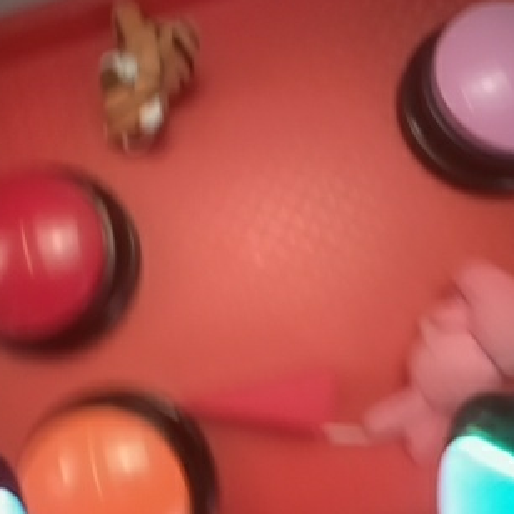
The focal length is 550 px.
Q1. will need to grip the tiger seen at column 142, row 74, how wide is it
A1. 0.038 meters

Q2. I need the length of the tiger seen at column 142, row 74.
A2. 0.058 meters

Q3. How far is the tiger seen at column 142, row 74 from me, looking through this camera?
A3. 0.235 meters

